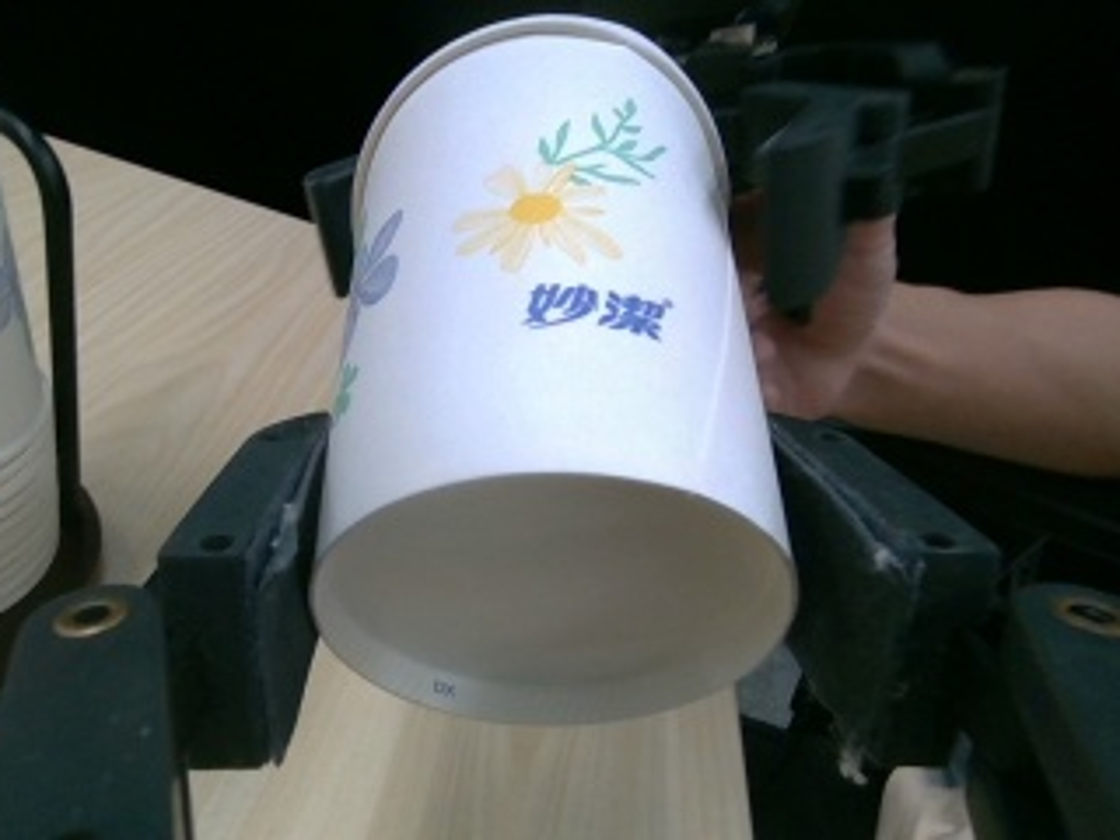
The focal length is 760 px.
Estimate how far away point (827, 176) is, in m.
0.101
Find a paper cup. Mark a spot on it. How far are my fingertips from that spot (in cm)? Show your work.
Where the fingertips would meet: pixel (534, 470), depth ≈ 11.4 cm
Paper cup: pixel (554, 586), depth ≈ 7.6 cm
Ahead = object depth - fingertip depth = 7.6 - 11.4 = -3.8 cm
Right of the fingertips ≈ -0.1 cm
Down from the fingertips ≈ 0.9 cm
Straight-line distance = √(ahead² + right² + down²) = √((-3.8)² + (-0.1)² + 0.9²) = 3.9 cm
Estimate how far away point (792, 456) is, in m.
0.081
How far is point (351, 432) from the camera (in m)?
0.077
